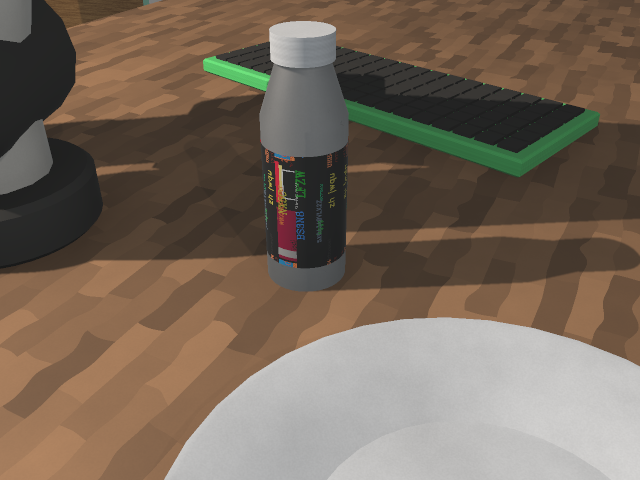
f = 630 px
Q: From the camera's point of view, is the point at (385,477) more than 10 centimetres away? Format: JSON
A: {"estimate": true}
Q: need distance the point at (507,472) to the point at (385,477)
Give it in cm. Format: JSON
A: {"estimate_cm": 4.5}
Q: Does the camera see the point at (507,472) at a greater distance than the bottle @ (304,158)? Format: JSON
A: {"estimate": false}
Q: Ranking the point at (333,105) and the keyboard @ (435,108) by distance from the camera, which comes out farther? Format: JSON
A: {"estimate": "keyboard @ (435,108)"}
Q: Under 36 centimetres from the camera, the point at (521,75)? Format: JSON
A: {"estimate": false}
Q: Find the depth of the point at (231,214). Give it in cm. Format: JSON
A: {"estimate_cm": 40.4}
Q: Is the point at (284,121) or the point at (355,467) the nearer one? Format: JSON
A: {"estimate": "point at (355,467)"}
